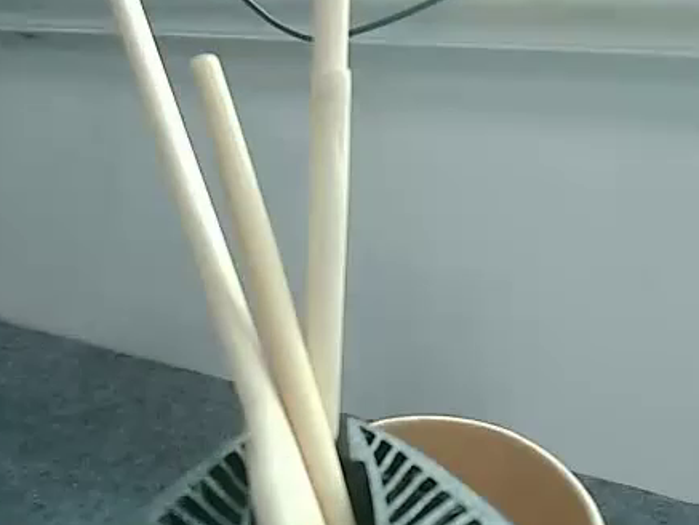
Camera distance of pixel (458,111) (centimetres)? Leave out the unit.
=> 35.2
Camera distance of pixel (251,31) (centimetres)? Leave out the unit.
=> 35.6
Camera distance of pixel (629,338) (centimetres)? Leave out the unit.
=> 36.1
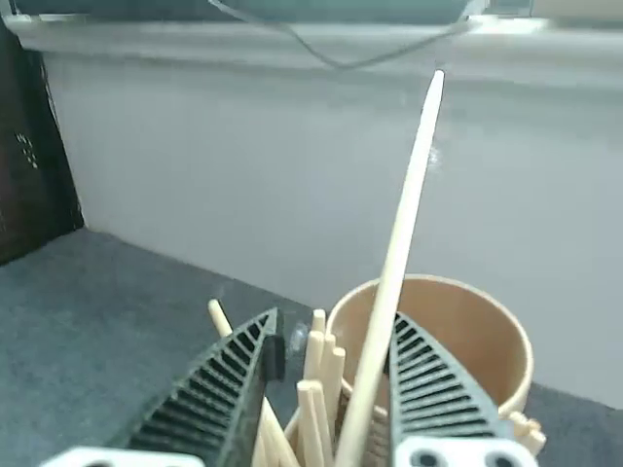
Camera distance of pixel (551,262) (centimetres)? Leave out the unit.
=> 33.7
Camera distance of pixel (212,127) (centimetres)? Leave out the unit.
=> 45.5
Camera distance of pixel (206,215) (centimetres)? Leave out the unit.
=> 51.7
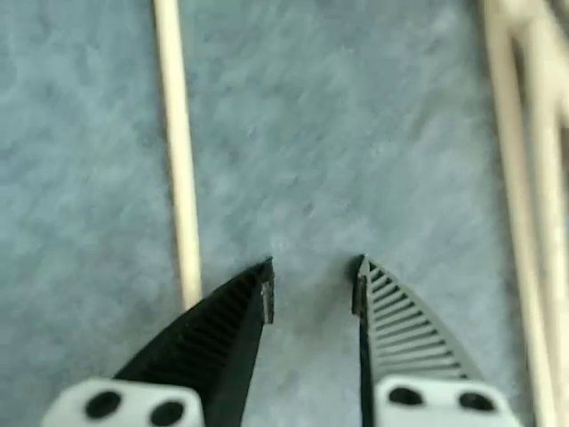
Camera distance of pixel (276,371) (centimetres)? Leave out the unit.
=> 12.5
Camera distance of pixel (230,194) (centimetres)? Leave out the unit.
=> 11.2
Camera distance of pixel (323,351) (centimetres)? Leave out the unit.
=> 12.4
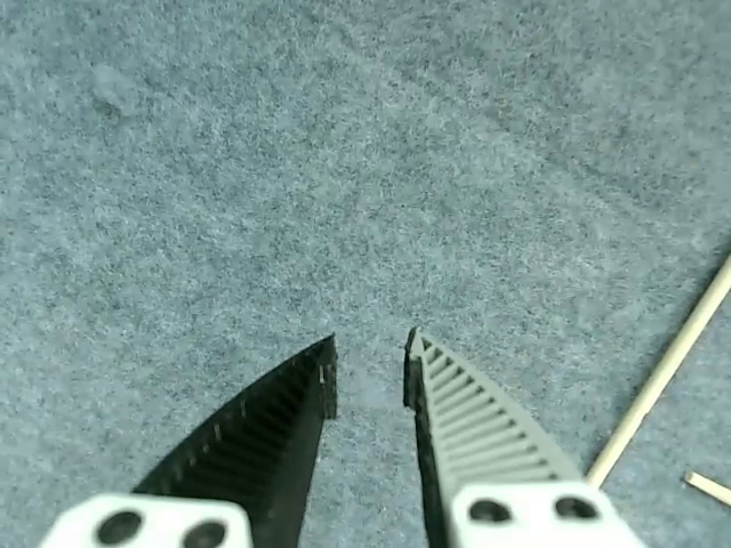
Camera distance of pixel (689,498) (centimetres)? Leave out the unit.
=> 20.2
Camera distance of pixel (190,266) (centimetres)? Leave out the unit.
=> 20.2
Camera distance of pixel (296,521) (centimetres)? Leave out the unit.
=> 9.5
